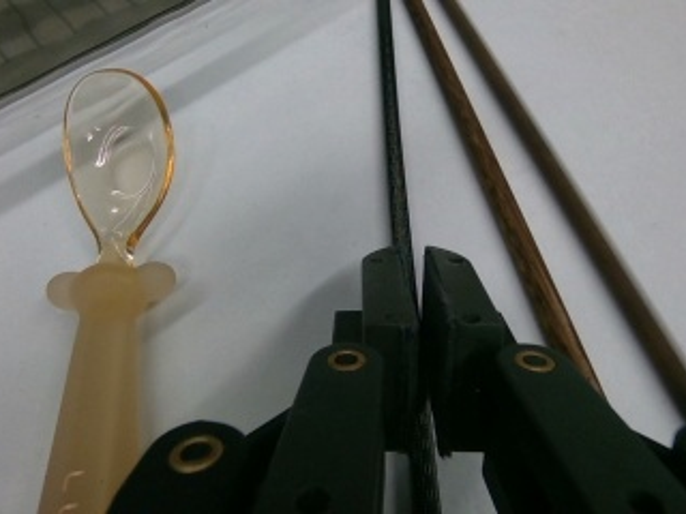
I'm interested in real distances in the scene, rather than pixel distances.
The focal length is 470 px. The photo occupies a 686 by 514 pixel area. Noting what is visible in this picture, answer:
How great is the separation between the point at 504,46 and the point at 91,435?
15.8 centimetres

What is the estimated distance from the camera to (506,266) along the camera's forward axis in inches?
4.77

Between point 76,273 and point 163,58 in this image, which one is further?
point 163,58

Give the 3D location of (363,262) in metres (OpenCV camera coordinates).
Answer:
(0.004, 0.001, 0.095)

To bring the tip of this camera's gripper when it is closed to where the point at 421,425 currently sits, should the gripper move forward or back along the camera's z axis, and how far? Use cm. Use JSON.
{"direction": "back", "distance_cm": 2.5}

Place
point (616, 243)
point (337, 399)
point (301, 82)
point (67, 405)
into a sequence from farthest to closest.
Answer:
1. point (301, 82)
2. point (616, 243)
3. point (67, 405)
4. point (337, 399)

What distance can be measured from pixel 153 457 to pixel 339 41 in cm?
13.6

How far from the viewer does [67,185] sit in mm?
132

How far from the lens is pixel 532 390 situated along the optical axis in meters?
0.062

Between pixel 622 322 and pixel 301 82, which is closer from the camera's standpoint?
pixel 622 322

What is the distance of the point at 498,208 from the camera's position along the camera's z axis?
0.415ft

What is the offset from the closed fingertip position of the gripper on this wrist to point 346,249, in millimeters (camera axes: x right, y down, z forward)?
(-15, -9, 11)

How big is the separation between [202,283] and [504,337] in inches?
3.05

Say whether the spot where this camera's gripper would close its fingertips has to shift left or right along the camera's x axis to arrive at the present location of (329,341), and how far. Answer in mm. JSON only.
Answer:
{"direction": "left", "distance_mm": 20}

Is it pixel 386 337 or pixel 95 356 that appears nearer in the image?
pixel 386 337

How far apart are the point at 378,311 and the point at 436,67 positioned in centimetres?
10.0

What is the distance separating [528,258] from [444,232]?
23 millimetres

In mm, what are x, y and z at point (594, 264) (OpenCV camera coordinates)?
(68, 2, 121)

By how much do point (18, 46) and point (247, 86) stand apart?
6.0 centimetres

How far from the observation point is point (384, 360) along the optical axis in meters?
0.077

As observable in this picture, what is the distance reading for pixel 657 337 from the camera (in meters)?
0.114

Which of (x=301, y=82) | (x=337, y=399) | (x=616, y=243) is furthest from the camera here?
(x=301, y=82)

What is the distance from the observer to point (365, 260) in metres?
0.095

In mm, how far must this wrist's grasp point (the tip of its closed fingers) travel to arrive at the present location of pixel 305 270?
28

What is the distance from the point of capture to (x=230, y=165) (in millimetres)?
134

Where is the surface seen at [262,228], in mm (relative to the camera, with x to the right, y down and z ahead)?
(-21, -8, 126)

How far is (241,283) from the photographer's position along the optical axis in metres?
0.120
